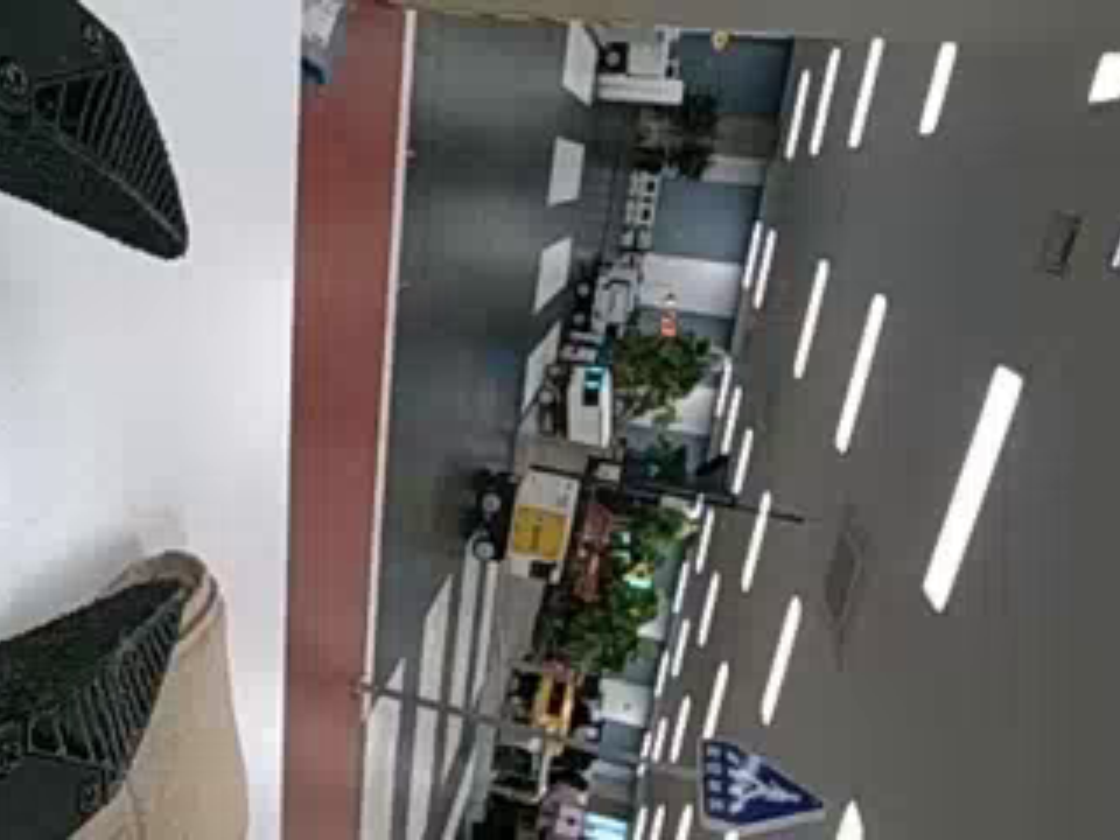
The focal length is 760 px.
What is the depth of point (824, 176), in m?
8.730
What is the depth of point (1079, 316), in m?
3.063
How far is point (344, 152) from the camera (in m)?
2.511
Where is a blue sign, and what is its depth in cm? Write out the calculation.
Pixel: (754, 799)
Endpoints: (701, 789), (803, 789)
Size in pixels = 803 − 701 = 102 px
Actual size ≈ 41.2 cm
Depth = focal length × actual size / size in pixels = 760 × 41.2 / 102 = 307.0 cm
